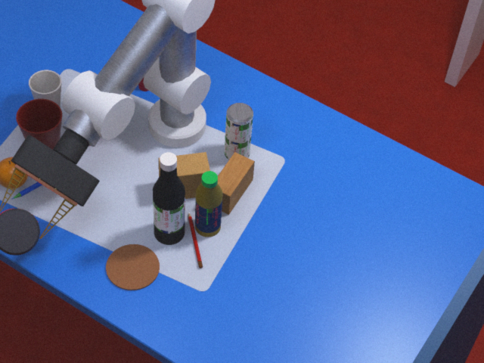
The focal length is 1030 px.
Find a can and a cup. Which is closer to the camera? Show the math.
Can: at (18, 231), depth ~ 186.3 cm
Cup: at (41, 121), depth ~ 212.2 cm
Comparison: 186.3 < 212.2
Closer: can
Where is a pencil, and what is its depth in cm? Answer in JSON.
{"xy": [195, 241], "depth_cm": 198.9}
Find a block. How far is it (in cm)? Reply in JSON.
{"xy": [235, 180], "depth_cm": 201.3}
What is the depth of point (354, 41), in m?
3.414
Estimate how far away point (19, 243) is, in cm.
186.3
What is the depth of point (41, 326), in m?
2.722
